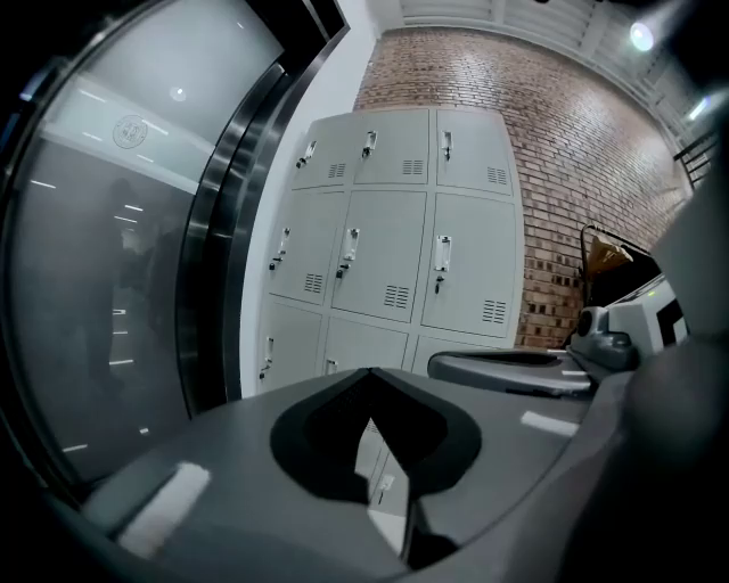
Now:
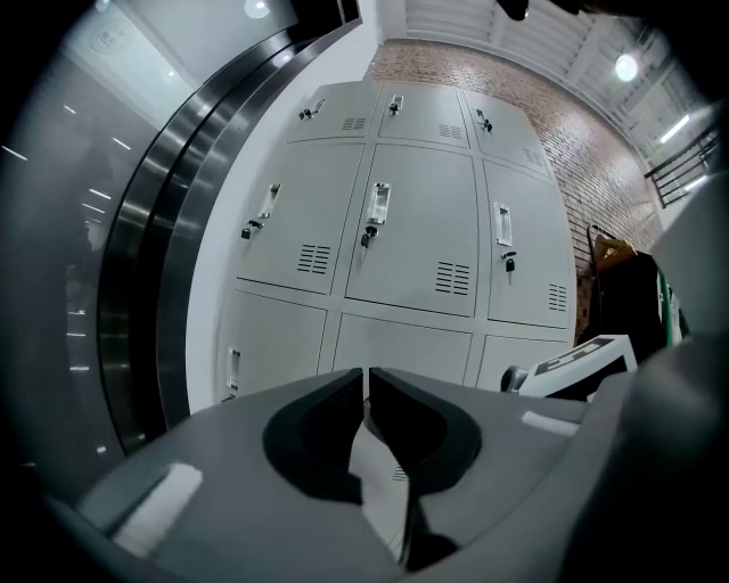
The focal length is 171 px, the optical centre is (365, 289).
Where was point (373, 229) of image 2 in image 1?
[345, 265]
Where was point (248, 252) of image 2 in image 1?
[274, 277]
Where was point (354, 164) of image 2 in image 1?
[336, 212]
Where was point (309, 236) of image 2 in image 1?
[309, 267]
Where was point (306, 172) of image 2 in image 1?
[306, 219]
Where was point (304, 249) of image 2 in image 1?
[307, 277]
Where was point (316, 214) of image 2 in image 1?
[313, 253]
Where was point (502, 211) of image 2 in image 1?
[444, 241]
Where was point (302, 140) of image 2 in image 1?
[301, 188]
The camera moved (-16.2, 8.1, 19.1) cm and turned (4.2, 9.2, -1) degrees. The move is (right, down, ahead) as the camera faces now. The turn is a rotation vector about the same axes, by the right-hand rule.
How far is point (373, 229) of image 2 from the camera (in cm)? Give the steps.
In image 1: (345, 265)
Lens distortion: small
With the camera's turn undone = (345, 265) rotated by (-4.2, -9.2, 1) degrees = (317, 277)
Disparity in x = 317 - 373 = -56 px
Pixels from centre = 317 - 365 = -48 px
Depth = (focal length · move right - pixels from centre · move ahead) / disparity = (171 · (-16.2) - (-48) · 19.1) / (-56) = (-2770.2 - (-916.8)) / (-56) = -1853.4 / (-56) = 33.1 cm
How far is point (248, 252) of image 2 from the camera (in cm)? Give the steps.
In image 1: (274, 277)
Lens distortion: too large to triangulate
Estimated depth ≈ 37.8 cm
